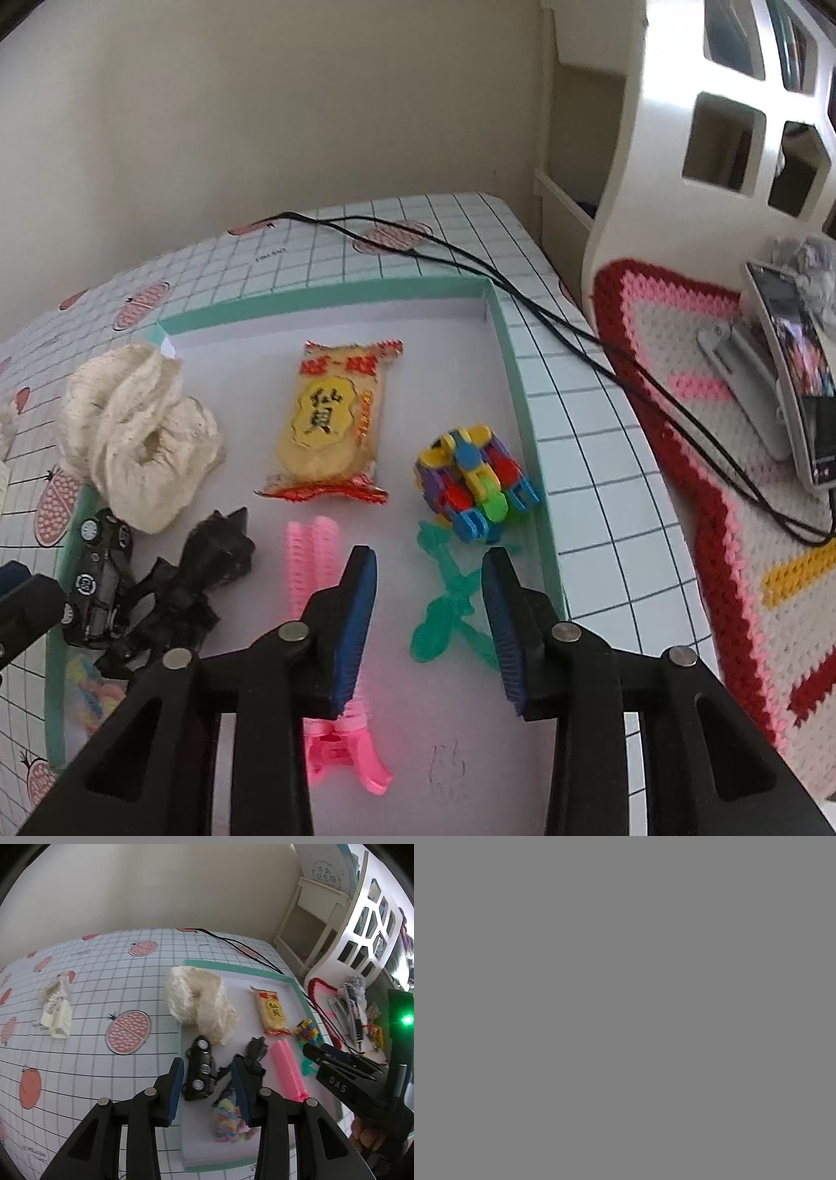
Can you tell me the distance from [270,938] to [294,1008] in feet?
1.303

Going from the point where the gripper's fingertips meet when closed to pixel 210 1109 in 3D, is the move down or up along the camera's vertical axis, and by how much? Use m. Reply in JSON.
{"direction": "down", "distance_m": 0.062}

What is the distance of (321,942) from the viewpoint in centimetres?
31.0

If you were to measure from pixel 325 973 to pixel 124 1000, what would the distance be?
451 millimetres

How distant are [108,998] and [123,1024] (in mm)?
62

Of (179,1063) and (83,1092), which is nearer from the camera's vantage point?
(179,1063)

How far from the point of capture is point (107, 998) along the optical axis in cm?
21.9

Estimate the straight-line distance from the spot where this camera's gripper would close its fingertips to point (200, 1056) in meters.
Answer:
0.032

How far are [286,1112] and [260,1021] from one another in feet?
0.627

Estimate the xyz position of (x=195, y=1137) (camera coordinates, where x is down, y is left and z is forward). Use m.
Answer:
(0.124, 0.011, 0.138)

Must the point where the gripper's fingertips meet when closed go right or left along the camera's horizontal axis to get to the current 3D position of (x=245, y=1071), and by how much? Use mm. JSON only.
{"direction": "right", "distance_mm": 25}

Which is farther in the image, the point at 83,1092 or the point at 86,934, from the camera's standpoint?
the point at 86,934

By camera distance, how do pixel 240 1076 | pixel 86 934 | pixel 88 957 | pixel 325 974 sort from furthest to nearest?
pixel 86 934 > pixel 325 974 > pixel 88 957 > pixel 240 1076

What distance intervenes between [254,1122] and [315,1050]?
5.76 inches

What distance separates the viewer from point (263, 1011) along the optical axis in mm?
231

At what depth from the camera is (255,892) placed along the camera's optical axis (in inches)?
14.69

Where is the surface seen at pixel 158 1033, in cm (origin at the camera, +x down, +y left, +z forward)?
(1.5, 6.3, 20.4)

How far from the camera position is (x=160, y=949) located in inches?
12.43

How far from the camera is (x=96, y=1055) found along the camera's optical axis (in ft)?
0.546

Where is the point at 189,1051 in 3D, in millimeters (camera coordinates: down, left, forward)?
(32, 18, 174)

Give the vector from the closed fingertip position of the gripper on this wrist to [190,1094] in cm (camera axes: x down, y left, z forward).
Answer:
(3.4, 1.4, 1.0)

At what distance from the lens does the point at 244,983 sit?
28.8cm

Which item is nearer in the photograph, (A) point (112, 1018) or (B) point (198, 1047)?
(B) point (198, 1047)

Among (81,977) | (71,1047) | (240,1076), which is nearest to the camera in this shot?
(240,1076)

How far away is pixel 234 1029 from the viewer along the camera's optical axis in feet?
0.688

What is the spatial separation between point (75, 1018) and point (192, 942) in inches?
12.12

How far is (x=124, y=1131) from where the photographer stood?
12.6cm
